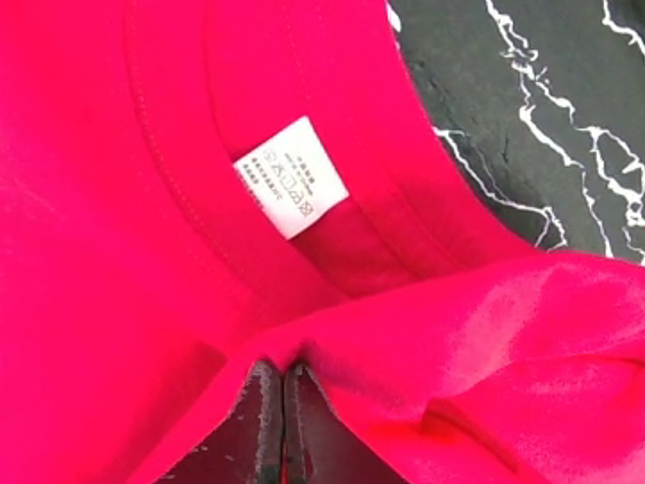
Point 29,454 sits 18.7 centimetres from the camera.
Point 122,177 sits 17.2 centimetres from the camera.
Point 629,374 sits 17.8 centimetres from the camera.
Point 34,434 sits 18.6 centimetres from the camera.
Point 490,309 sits 16.0 centimetres from the camera.
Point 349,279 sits 19.3 centimetres from the camera.
